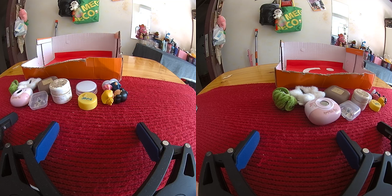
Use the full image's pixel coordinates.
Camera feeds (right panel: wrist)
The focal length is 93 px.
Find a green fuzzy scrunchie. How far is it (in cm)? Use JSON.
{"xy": [282, 98], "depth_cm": 13.4}
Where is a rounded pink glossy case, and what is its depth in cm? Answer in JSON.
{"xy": [322, 111], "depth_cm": 11.4}
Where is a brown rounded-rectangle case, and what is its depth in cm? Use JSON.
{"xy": [337, 93], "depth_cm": 15.8}
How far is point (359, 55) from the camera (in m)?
0.245
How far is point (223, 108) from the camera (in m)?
0.147
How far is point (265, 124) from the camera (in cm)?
12.4
